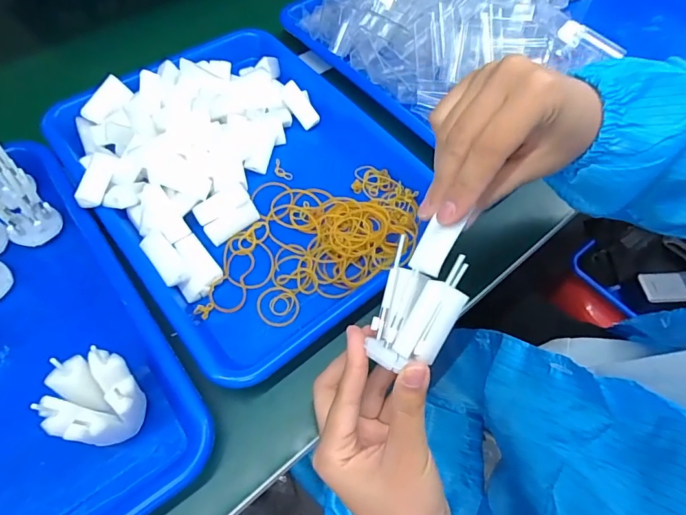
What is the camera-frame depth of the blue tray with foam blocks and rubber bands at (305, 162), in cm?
39.3
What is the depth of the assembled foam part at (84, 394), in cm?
27.6
